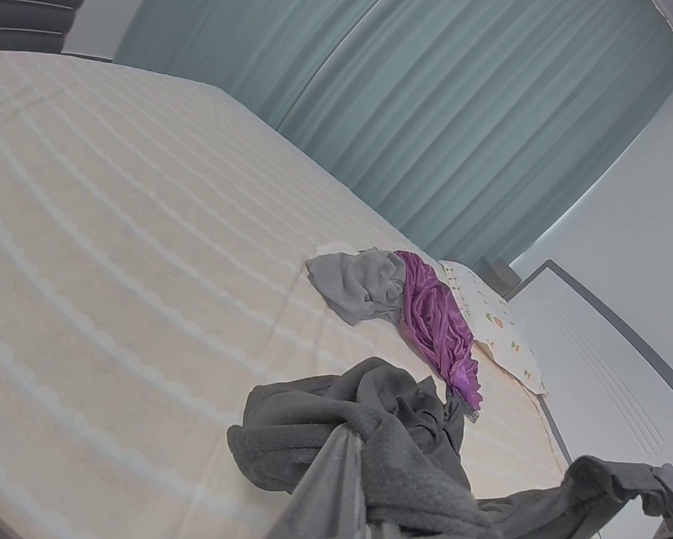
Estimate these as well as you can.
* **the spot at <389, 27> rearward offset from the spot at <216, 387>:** 100.9 centimeters
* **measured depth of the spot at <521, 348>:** 86.1 centimeters
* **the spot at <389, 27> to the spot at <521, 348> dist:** 175.2 centimeters
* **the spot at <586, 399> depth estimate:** 67.0 centimeters
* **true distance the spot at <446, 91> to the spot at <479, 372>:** 147.4 centimeters
